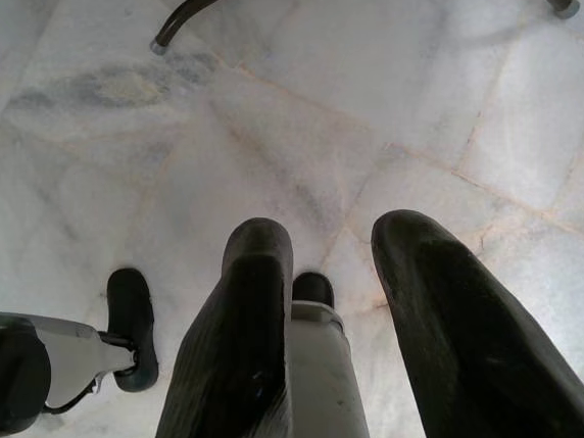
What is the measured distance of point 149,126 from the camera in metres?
0.673

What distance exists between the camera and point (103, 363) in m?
0.485

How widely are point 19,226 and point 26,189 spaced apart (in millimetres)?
63

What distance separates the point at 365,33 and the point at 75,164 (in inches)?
20.34

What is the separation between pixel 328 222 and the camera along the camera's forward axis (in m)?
0.634

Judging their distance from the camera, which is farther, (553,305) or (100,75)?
(100,75)

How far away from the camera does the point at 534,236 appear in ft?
1.976

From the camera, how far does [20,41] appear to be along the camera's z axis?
0.715 metres

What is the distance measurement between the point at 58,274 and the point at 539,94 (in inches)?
31.53

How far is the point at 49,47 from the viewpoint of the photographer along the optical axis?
2.315 ft

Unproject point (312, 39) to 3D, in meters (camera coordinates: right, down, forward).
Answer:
(0.033, -0.281, 0.646)

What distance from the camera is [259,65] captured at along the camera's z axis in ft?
2.145

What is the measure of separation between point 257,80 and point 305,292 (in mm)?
339

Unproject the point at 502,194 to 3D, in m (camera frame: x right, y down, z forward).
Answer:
(0.309, -0.036, 0.607)

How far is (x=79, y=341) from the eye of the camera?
43.0 cm

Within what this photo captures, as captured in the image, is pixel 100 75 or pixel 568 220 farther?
pixel 100 75

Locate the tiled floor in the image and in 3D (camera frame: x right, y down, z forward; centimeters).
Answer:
[85, 133], at (-34.6, -14.4, 68.8)
